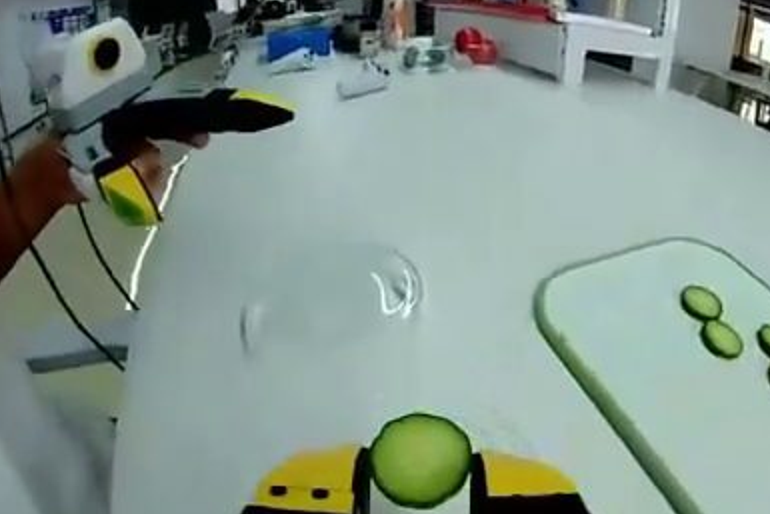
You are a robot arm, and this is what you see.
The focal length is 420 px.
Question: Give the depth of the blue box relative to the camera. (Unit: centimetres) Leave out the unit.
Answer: 111.7

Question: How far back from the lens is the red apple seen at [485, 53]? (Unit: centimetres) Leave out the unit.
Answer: 94.3

